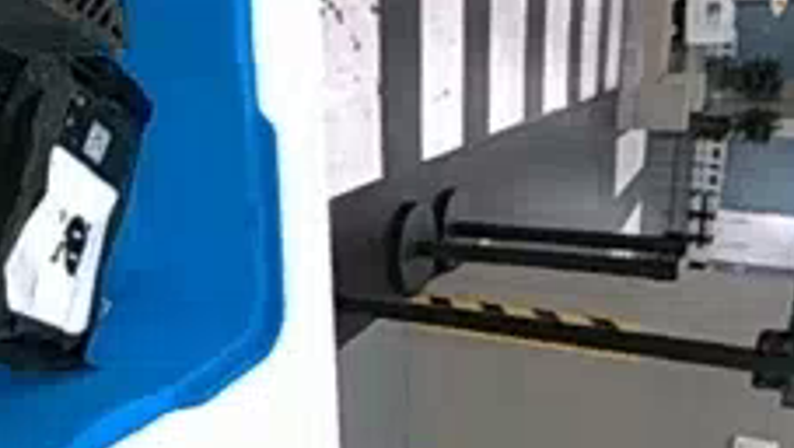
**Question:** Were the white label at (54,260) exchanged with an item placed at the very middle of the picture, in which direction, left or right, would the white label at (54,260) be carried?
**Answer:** right

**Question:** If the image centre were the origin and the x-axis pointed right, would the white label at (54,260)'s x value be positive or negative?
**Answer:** negative

